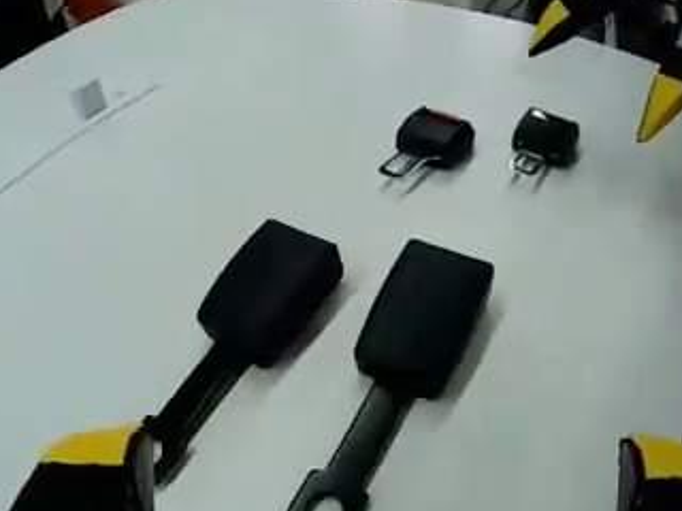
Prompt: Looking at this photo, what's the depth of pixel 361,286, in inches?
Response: 9.9 inches, roughly.

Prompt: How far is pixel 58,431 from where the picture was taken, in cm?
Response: About 19.1 centimetres from the camera.

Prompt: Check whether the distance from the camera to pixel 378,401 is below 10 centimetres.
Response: No

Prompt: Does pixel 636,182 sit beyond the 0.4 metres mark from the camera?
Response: No

